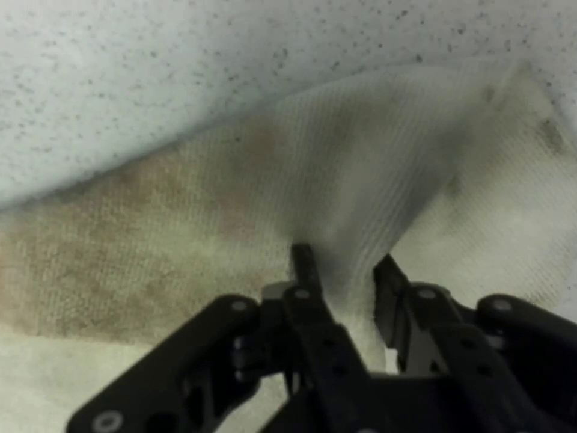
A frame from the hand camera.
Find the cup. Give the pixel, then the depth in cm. I'd need a view that shows the cup, and this one doesn't.
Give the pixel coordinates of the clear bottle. The camera can't see the clear bottle from here.
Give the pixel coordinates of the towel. (128, 264)
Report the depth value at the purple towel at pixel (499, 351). I'd need a view that shows the purple towel, and this one doesn't.
